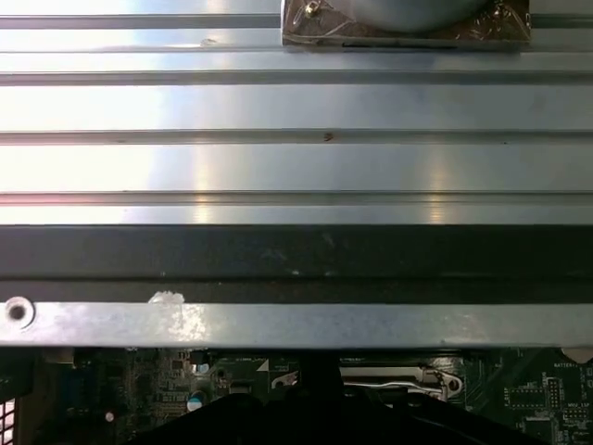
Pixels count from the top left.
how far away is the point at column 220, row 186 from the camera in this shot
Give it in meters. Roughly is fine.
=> Looks like 0.23 m.
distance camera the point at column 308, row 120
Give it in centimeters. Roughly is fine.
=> I'd say 24 cm.
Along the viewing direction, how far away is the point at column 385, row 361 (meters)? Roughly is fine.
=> I'd say 0.20 m.
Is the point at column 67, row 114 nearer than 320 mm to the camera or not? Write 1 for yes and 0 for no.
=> 1
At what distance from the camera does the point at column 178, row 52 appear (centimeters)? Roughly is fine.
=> I'd estimate 24 cm.
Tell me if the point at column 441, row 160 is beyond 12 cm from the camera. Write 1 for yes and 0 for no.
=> 1
